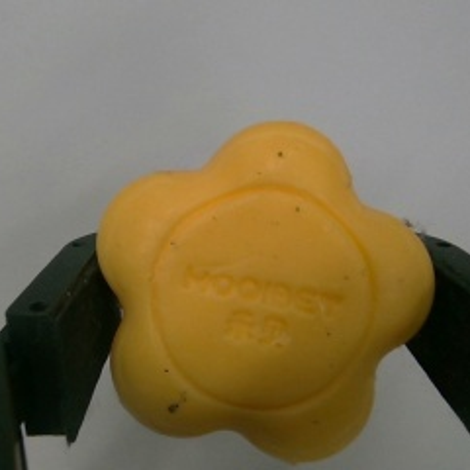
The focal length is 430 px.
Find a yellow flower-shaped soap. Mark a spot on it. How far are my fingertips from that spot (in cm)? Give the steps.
Where the fingertips would meet: pixel (245, 263), depth ≈ 11.4 cm
Yellow flower-shaped soap: pixel (271, 279), depth ≈ 6.7 cm
Ahead = object depth − fingertip depth = 6.7 − 11.4 = -4.7 cm
Right of the fingertips ≈ 0.0 cm
Down from the fingertips ≈ -0.1 cm
Straight-line distance = √(ahead² + right² + down²) = √((-4.7)² + 0.0² + (-0.1)²) = 4.7 cm
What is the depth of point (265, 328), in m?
0.07
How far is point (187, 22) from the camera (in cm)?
18.5
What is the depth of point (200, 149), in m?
0.17
